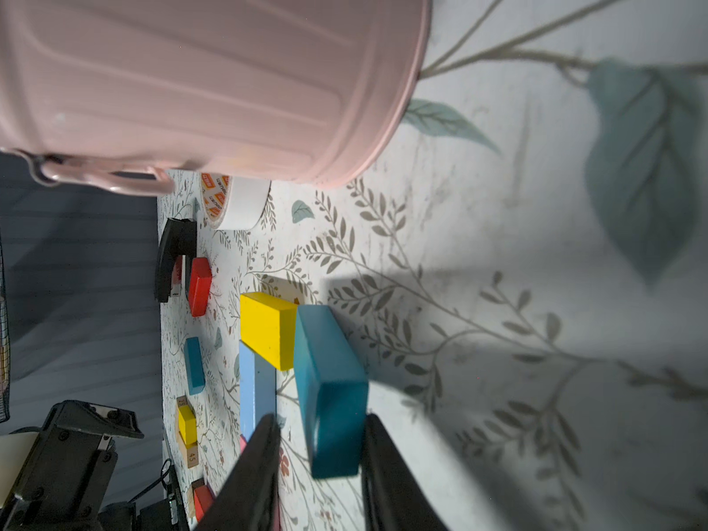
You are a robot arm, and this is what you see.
Query: What's the left/right, up/down, in/out move that gets the jaws onto the blue block located at 332,388?
(1) right by 3 mm; up by 21 mm; back by 3 mm
(2) right by 3 mm; down by 21 mm; back by 3 mm
Result: (1)
Query: remaining gripper advance to the teal block located at 191,345?
(1) 109 mm
(2) 233 mm
Result: (2)
Query: Identify whether the yellow block located at 268,314 is left or right of the gripper in the image.
(1) right
(2) left
Result: (2)
